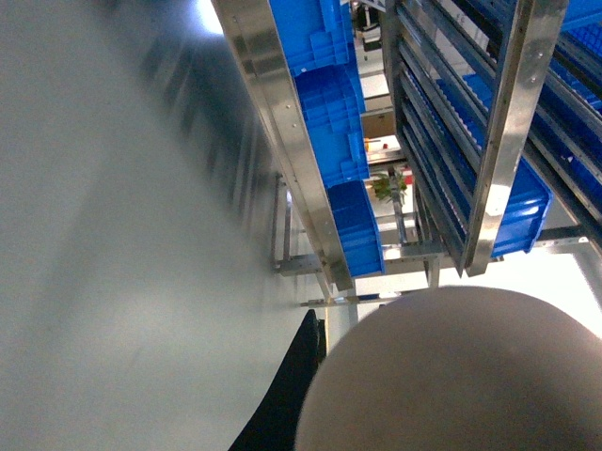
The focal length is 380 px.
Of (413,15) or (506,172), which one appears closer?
(506,172)

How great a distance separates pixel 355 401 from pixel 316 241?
1234 mm

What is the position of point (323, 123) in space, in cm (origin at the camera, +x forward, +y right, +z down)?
(99.9, 3.7, -29.2)

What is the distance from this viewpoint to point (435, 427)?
0.073m

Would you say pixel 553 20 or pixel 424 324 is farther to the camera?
pixel 553 20

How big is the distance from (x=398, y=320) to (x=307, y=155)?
92.5cm

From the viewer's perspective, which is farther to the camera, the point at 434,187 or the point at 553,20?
the point at 434,187

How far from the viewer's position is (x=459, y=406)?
74mm

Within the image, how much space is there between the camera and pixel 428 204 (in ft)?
5.840

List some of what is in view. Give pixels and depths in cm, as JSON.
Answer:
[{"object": "rounded cream tray", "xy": [460, 377], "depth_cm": 7.7}]

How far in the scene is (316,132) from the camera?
101.9 cm

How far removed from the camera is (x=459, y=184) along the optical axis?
54.41 inches

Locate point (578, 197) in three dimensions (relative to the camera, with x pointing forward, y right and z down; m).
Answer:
(1.577, 1.126, -0.152)

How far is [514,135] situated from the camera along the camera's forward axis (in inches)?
36.99

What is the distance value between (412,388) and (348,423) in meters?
0.015

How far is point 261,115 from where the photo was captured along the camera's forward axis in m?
0.868

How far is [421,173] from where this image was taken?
1.867 metres

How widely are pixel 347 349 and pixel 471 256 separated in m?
1.444
